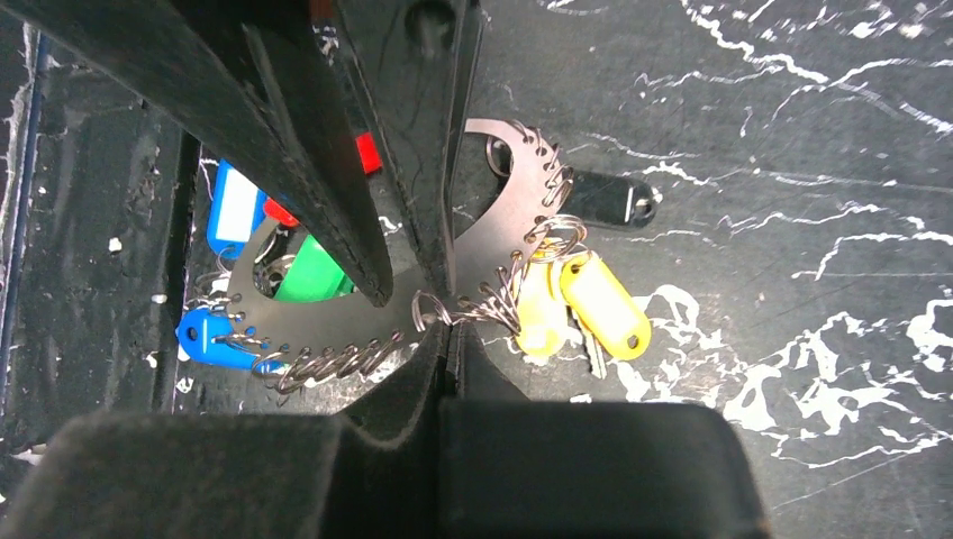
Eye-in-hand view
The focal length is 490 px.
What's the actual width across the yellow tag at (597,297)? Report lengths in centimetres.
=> Approximately 2.2 cm
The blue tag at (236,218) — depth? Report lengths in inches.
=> Approximately 7.7 in
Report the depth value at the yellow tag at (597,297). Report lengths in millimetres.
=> Approximately 199 mm
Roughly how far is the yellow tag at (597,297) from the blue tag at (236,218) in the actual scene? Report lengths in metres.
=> Approximately 0.150 m
